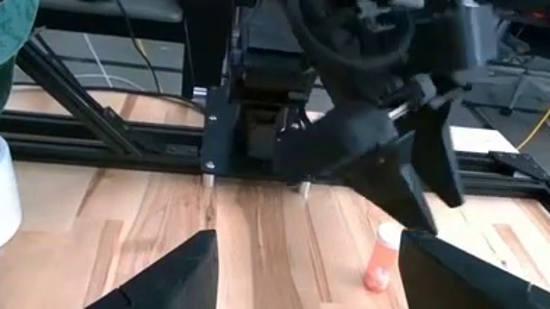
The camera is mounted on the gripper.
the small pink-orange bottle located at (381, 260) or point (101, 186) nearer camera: The small pink-orange bottle located at (381, 260)
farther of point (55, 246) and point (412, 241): Point (55, 246)
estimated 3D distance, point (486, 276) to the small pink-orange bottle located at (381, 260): 32.1 cm
